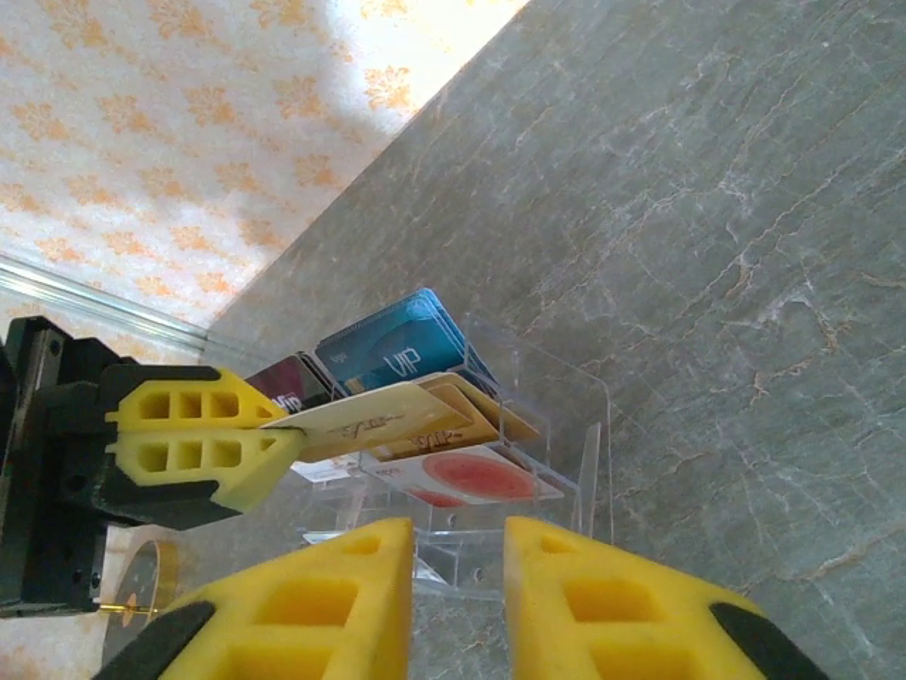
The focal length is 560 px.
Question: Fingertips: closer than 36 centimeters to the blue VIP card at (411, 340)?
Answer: Yes.

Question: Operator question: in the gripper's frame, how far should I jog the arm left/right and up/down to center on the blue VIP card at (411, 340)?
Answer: Left 2.1 centimeters, then down 3.4 centimeters.

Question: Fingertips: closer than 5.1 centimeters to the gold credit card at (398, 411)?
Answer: No.

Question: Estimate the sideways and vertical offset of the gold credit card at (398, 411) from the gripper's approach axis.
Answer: Left 2.4 centimeters, then down 4.9 centimeters.

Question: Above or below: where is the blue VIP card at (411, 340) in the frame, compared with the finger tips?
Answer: Above.

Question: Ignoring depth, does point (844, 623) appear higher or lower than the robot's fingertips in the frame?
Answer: Lower.

